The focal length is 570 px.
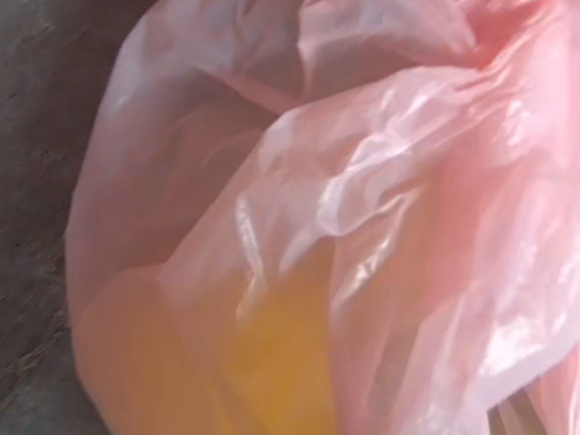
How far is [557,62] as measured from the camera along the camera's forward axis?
10.1cm

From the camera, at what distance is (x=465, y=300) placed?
0.09 m

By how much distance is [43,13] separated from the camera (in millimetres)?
243

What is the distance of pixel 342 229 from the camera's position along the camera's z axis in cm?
9.9

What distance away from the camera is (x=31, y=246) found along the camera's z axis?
22.8 cm

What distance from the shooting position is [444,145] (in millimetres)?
96

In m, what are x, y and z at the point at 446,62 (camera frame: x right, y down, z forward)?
(0.030, -0.027, 0.101)

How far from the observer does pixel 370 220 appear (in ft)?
0.32

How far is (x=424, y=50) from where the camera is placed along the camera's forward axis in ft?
0.34

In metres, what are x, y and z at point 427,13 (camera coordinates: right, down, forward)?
(0.026, -0.036, 0.103)

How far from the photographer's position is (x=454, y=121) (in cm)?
9.5

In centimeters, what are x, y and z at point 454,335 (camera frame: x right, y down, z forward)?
(2.6, 1.7, 8.8)
